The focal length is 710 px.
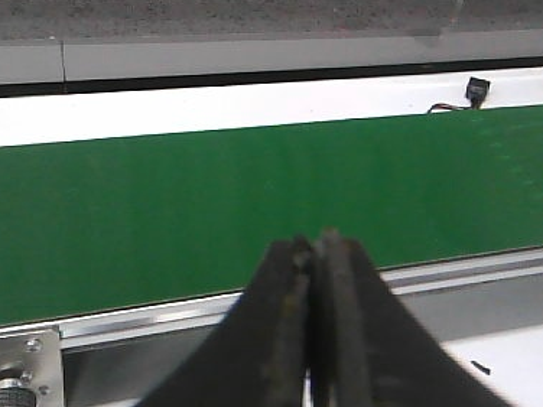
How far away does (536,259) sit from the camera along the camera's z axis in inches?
17.00

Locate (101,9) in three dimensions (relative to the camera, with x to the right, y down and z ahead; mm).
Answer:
(-145, -166, 606)

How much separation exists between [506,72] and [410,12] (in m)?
0.14

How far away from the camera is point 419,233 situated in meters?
0.43

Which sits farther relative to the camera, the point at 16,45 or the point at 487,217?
the point at 16,45

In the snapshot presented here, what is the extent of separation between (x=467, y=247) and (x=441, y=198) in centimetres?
4.6

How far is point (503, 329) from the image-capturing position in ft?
1.58

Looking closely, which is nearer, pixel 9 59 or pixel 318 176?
pixel 318 176

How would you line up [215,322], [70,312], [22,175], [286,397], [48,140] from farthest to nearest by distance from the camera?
[48,140]
[22,175]
[215,322]
[70,312]
[286,397]

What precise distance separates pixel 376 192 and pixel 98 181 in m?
0.18

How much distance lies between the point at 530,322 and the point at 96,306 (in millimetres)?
288

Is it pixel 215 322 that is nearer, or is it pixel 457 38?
pixel 215 322

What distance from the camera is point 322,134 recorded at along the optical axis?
50.7cm

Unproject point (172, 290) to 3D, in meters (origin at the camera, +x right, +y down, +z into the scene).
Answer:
(-0.052, 0.045, 0.386)

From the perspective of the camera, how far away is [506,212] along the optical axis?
0.46 meters

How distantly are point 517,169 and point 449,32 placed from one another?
25.9cm

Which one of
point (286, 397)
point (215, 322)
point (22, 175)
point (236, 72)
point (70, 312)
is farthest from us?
point (236, 72)

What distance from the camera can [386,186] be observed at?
0.47 m

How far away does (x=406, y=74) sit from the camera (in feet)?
2.41

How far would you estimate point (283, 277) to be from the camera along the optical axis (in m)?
0.10

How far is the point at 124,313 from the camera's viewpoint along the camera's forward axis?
0.38m

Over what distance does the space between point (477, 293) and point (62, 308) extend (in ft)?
0.92

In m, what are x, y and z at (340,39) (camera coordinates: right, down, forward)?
(0.067, -0.161, 0.687)
